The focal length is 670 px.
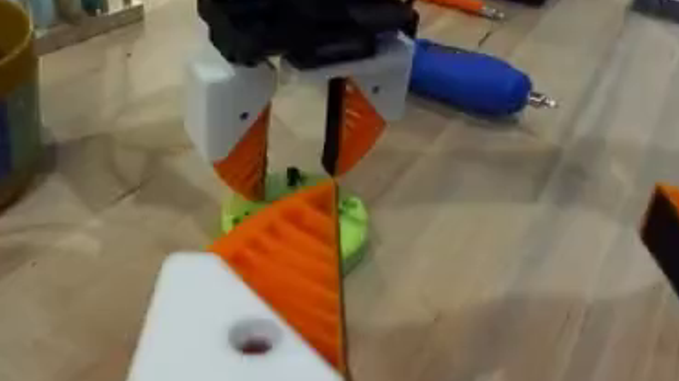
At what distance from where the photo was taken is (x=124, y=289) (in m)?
0.370

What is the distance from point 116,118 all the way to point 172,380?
41.5cm

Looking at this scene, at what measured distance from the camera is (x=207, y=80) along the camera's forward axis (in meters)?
0.334

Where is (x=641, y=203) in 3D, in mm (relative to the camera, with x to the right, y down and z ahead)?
(218, 9, 484)

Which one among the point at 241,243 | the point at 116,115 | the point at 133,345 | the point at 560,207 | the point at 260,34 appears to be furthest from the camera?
the point at 116,115

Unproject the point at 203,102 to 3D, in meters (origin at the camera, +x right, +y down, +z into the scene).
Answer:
(-0.070, -0.045, 0.342)

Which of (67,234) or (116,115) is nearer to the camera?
(67,234)

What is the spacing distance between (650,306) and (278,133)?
278 millimetres

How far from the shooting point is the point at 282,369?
122 mm

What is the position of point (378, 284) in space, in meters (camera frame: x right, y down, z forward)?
(0.023, 0.055, 0.394)

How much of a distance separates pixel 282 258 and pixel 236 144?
223 millimetres

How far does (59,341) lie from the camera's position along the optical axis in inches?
13.39

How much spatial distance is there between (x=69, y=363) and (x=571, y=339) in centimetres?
26.6

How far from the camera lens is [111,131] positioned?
1.599ft

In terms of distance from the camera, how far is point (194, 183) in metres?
0.451

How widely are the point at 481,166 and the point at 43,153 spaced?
31.1 cm

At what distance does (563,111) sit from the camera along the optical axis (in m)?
0.578

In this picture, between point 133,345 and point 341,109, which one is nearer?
point 133,345

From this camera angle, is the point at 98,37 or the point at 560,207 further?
the point at 98,37

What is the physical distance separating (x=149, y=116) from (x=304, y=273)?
388mm

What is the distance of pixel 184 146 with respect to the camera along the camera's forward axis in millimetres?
482

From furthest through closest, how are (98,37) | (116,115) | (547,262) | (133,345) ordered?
1. (98,37)
2. (116,115)
3. (547,262)
4. (133,345)

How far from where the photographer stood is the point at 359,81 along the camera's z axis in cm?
37.4
